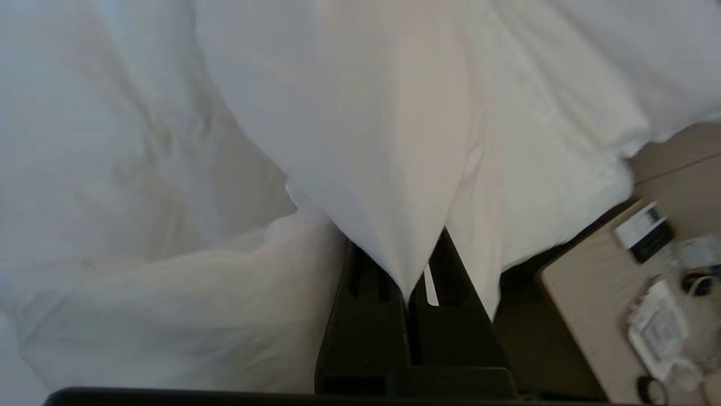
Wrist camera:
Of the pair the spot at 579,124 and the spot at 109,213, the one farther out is the spot at 579,124.
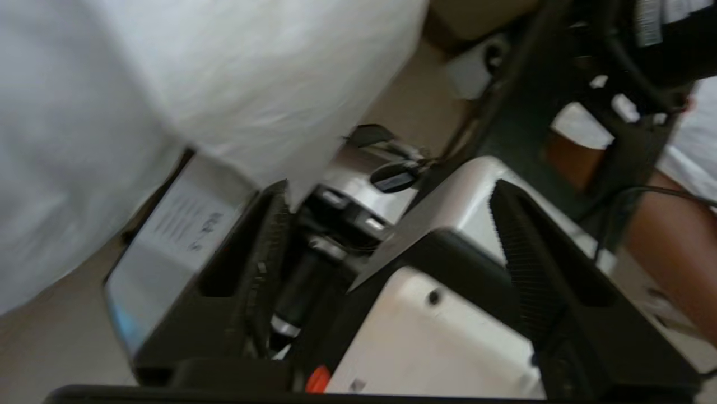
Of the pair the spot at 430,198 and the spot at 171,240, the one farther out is the spot at 171,240.
